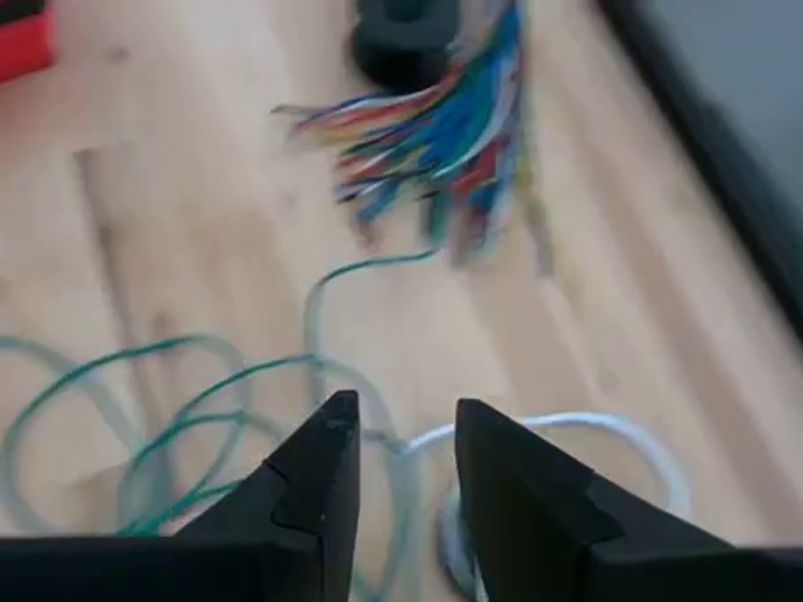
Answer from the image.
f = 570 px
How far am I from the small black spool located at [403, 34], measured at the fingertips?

27.4 cm

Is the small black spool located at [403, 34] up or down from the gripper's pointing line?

up

